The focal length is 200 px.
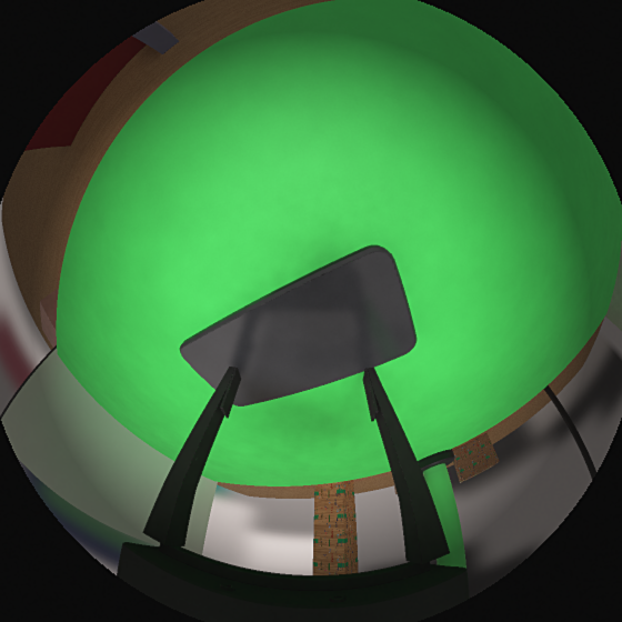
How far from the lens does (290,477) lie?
11.50 inches

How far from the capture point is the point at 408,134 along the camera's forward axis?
6.4 cm

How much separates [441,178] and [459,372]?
0.502 feet

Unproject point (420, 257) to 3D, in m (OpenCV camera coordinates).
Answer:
(0.058, -0.029, 0.096)

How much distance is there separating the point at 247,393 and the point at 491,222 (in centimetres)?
20.4

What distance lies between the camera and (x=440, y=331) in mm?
119

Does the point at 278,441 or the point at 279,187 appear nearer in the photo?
the point at 279,187

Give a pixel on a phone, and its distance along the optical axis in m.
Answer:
(310, 330), 0.110 m

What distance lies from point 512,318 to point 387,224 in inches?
5.64

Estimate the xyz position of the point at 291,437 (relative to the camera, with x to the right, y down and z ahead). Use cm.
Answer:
(-2.1, 13.7, 19.3)

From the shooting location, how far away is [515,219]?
7.5cm

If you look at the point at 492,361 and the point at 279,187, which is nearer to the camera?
the point at 279,187

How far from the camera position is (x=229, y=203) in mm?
85

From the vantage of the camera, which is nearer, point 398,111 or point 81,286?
point 398,111

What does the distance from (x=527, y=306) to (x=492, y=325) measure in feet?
0.157

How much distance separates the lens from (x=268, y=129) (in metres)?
0.066

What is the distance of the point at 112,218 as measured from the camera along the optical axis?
0.267 feet

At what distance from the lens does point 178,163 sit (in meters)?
0.071
